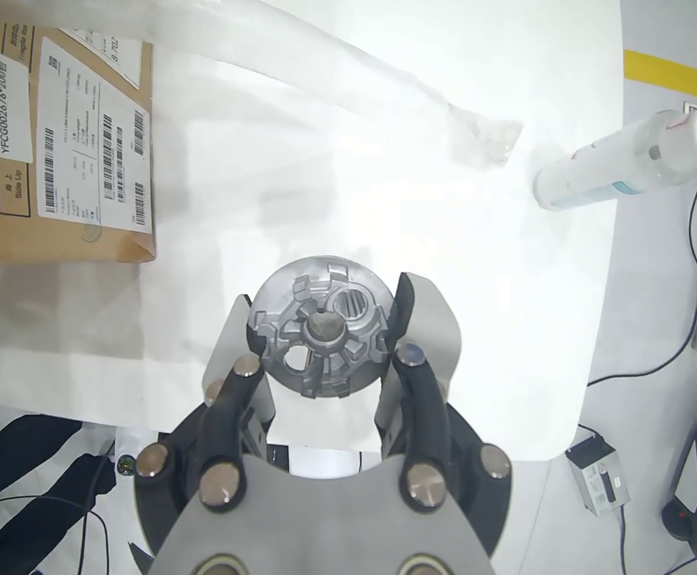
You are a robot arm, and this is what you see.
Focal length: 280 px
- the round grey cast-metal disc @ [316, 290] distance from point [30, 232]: 16 cm
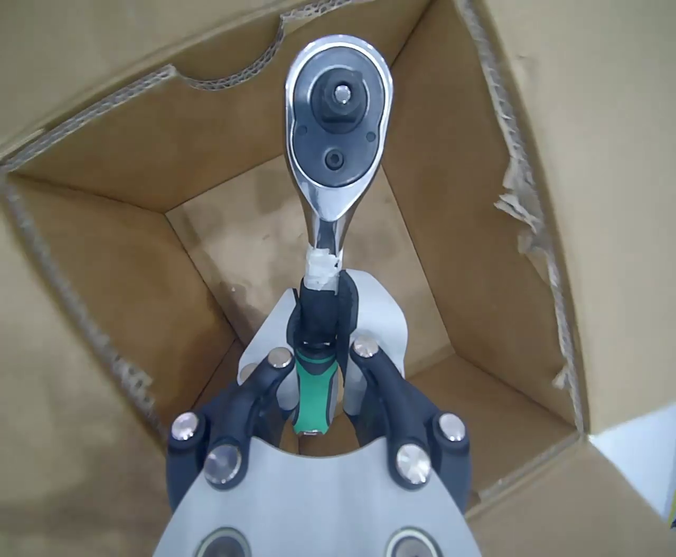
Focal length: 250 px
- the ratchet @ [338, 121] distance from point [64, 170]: 14 cm
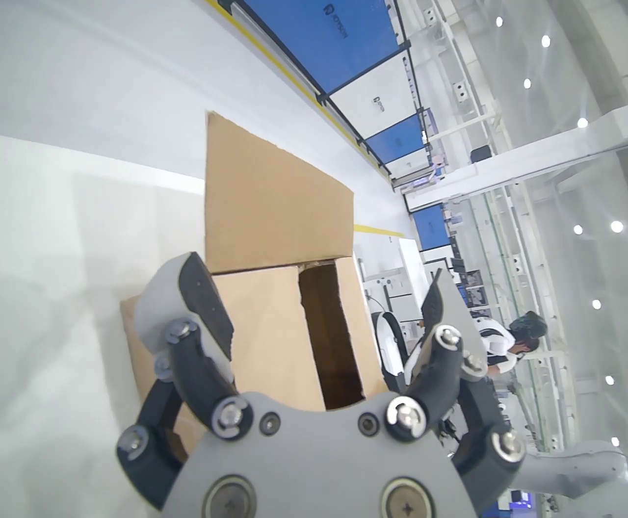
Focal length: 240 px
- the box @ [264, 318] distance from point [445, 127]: 686 cm
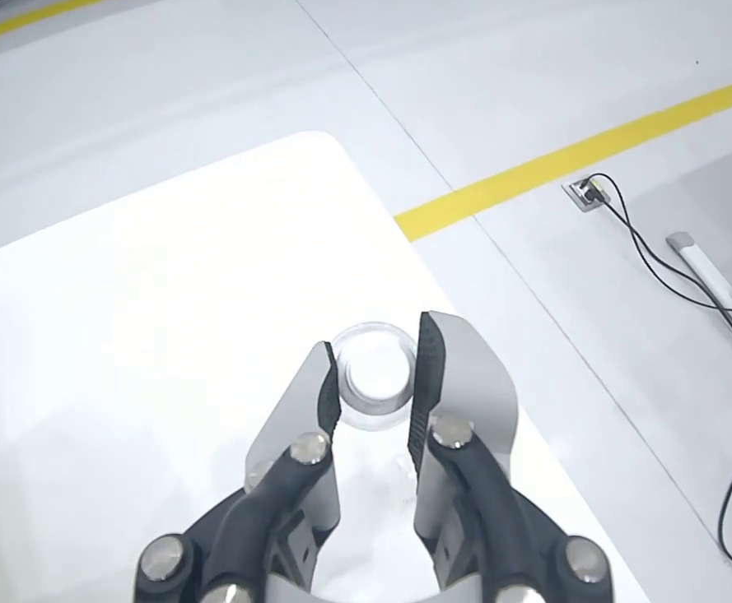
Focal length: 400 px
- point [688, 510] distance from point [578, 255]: 65 cm
